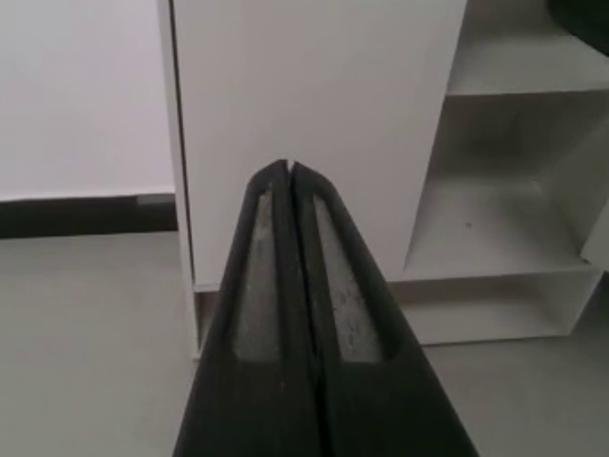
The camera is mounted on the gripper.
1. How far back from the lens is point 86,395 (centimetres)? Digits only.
70.0
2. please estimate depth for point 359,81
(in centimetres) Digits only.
52.4
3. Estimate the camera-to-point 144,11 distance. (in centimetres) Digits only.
69.2
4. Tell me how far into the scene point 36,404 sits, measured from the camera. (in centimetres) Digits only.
68.6
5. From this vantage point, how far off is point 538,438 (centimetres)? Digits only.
74.2
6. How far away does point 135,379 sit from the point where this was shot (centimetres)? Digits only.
72.3
